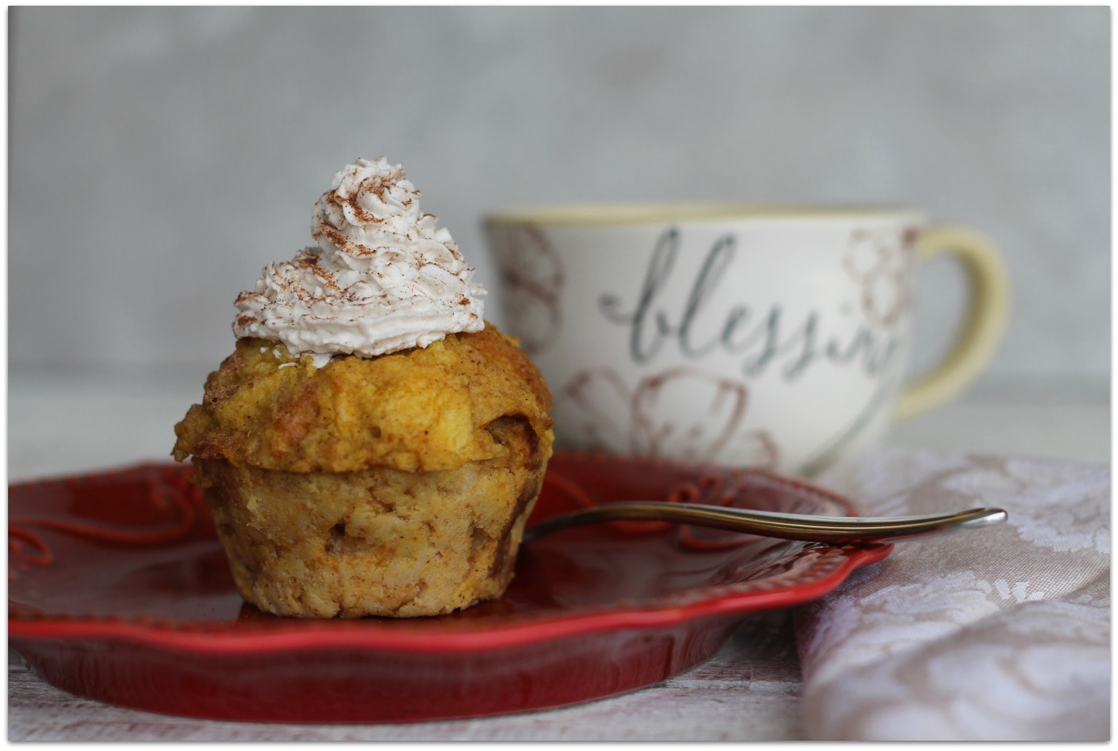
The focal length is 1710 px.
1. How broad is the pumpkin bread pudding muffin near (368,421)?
From the image, the width of the pumpkin bread pudding muffin near (368,421) is estimated at 3.1 inches.
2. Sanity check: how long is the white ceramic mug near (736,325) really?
The real-world length of the white ceramic mug near (736,325) comes to approximately 5.4 inches.
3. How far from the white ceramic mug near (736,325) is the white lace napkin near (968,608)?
The white ceramic mug near (736,325) lies at a distance from the white lace napkin near (968,608) of about 5.9 inches.
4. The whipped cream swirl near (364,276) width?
The true width of the whipped cream swirl near (364,276) is 2.0 inches.
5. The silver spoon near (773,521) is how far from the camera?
The image puts the silver spoon near (773,521) at a depth of 14.4 inches.
